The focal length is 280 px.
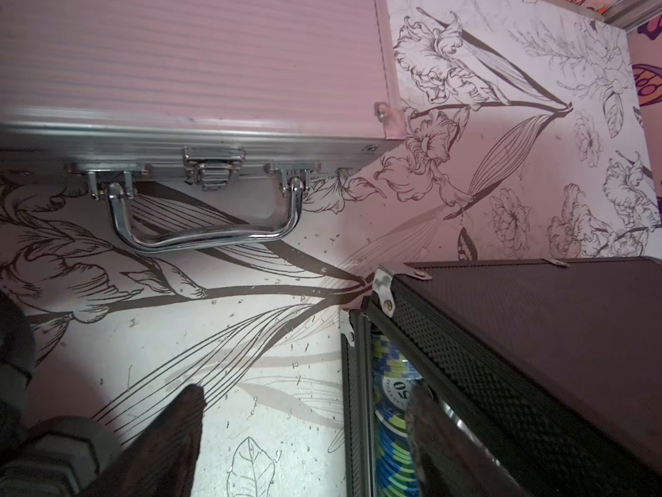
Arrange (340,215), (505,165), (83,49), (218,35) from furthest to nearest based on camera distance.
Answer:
(505,165) > (340,215) > (218,35) > (83,49)

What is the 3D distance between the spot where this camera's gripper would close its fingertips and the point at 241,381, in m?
0.09

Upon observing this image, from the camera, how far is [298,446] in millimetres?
179

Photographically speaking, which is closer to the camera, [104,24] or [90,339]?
[104,24]

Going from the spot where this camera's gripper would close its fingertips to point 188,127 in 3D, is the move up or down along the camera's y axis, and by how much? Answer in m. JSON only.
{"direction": "up", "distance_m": 0.095}

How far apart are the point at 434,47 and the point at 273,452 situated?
334 millimetres

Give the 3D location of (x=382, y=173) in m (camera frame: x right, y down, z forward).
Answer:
(0.040, -0.056, 0.226)

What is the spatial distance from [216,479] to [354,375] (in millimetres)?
97

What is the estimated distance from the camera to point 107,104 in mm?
95

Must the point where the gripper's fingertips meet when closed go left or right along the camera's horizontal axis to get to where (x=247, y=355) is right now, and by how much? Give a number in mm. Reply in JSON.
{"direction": "left", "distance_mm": 44}

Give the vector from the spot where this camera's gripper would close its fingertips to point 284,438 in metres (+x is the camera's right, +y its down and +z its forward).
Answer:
(-0.021, 0.063, 0.080)

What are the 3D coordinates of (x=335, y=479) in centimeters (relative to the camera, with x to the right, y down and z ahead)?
(0.2, 14.3, 18.7)

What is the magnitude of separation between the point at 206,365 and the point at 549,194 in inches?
14.23

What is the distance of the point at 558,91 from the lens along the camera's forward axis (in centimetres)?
34.1

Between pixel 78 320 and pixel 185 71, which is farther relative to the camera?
pixel 78 320

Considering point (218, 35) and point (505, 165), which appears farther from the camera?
point (505, 165)

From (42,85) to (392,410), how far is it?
0.675 feet

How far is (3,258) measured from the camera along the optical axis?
123mm

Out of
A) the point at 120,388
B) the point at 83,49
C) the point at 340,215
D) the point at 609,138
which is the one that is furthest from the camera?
the point at 609,138

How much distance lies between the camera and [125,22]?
0.10m

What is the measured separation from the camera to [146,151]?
0.373 feet

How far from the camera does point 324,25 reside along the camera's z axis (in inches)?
5.53

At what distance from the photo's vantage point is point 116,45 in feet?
0.32

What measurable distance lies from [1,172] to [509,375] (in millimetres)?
217

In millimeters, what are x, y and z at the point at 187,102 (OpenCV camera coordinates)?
(-59, -56, 108)

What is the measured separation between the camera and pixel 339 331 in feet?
0.65

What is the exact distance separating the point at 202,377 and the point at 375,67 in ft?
0.62
